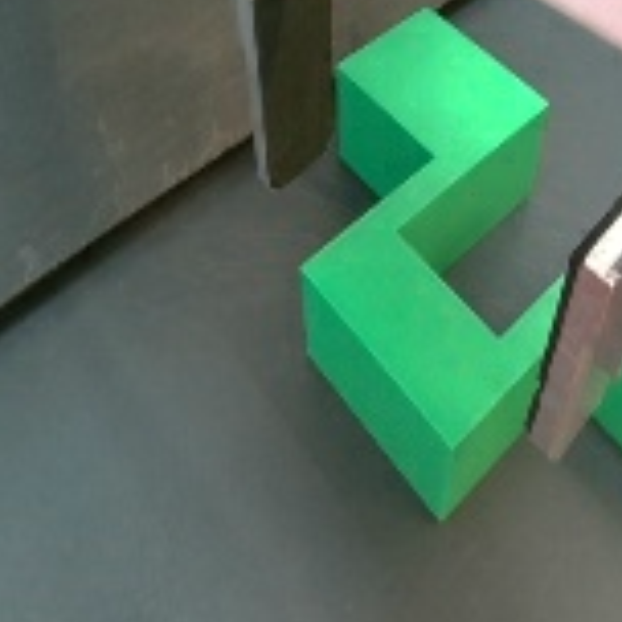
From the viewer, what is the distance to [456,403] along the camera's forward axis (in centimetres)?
15.8

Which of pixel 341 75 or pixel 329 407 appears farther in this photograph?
pixel 341 75

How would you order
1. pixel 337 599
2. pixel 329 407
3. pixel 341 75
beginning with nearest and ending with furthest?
pixel 337 599 < pixel 329 407 < pixel 341 75

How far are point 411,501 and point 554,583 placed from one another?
42mm

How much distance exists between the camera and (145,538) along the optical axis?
178mm

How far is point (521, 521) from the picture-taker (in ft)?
0.565

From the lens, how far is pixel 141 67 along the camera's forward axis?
0.232 meters

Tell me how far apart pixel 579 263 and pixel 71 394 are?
0.510 ft

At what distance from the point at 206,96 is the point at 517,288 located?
122 mm

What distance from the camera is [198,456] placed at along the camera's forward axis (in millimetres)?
190

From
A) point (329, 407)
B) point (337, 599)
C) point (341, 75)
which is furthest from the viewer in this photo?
point (341, 75)

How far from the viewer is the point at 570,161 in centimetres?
24.6

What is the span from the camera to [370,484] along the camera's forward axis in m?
0.182

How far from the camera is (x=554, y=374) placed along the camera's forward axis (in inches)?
4.82

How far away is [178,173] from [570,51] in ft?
0.571

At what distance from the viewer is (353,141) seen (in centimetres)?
24.1

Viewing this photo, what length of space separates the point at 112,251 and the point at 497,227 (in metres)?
0.137

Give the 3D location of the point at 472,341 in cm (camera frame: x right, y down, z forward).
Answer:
(4.3, 0.6, 16.8)

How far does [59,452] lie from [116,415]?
0.018 m

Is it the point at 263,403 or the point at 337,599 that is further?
the point at 263,403

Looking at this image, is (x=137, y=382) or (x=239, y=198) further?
(x=239, y=198)

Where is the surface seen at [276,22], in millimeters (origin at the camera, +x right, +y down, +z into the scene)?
(-8, -51, 158)

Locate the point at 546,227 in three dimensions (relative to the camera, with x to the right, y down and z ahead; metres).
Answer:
(0.085, -0.023, 0.229)
